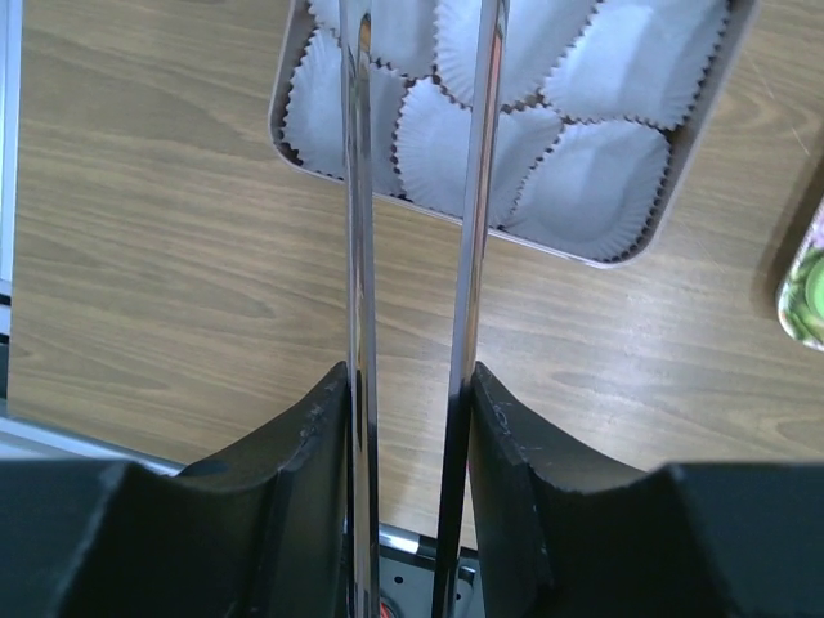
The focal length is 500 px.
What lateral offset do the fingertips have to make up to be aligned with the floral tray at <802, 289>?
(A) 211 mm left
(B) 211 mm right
(B)

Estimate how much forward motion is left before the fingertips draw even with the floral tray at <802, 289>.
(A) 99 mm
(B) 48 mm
(A)

